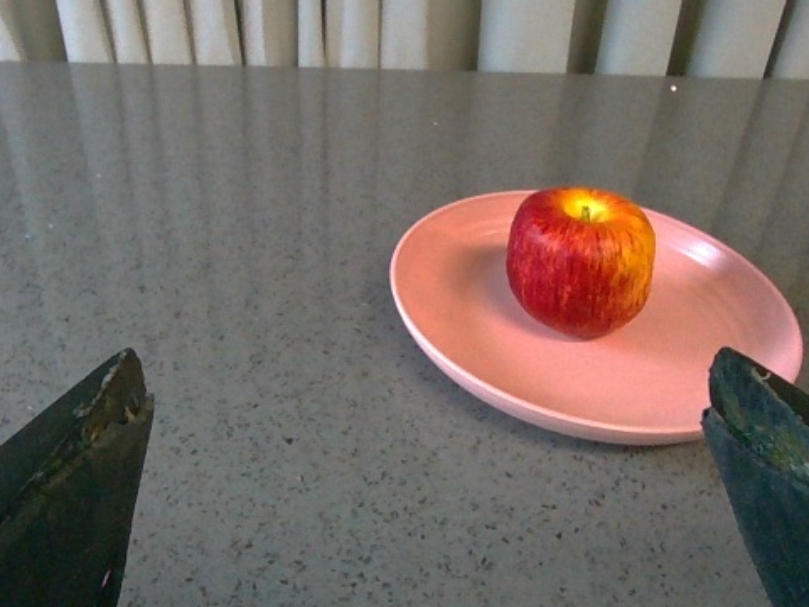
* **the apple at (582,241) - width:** 7 cm.
